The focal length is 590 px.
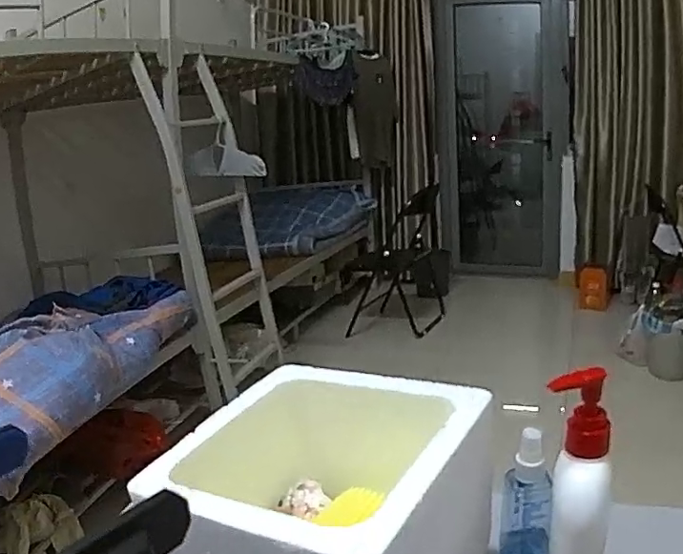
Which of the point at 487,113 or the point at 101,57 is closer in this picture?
the point at 101,57

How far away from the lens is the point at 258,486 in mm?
403

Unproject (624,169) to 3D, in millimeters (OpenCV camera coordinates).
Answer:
(1653, -732, 3247)

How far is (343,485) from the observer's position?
429mm

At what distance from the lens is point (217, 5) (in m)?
3.651

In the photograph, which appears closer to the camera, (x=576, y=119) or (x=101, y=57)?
(x=101, y=57)

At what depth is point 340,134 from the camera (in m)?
3.911

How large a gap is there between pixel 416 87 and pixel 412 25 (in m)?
0.430

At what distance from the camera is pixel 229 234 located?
3399 mm

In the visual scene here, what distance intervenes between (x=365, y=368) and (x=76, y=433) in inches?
51.90

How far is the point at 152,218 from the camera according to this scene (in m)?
3.255

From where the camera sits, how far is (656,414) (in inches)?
76.74

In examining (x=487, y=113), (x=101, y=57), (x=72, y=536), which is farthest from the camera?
(x=487, y=113)

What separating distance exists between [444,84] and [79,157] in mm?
2280

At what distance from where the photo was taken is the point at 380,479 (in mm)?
410

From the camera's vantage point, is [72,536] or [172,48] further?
[172,48]

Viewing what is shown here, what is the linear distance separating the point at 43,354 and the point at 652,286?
8.671 ft

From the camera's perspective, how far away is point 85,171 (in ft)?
9.089

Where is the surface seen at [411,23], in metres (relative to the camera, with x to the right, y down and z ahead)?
(0.361, -1.678, 3.570)

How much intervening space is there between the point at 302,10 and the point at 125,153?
5.413 feet

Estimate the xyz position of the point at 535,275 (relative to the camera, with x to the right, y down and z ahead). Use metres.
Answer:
(1.310, -0.038, 3.865)

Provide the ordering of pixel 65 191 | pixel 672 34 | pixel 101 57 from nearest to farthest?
pixel 101 57 → pixel 65 191 → pixel 672 34

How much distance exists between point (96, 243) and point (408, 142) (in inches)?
78.79
